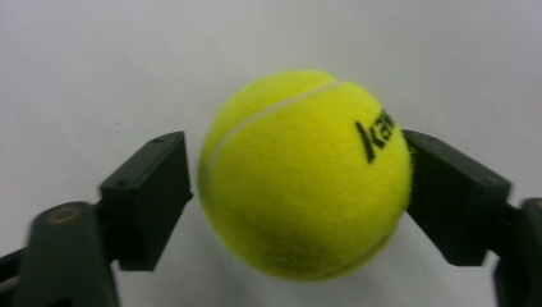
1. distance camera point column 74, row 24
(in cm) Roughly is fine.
13 centimeters
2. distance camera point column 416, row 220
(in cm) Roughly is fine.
9 centimeters
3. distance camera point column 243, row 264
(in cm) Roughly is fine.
13 centimeters
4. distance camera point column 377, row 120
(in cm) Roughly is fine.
8 centimeters
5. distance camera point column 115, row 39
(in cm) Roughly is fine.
13 centimeters
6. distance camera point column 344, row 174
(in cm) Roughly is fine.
7 centimeters
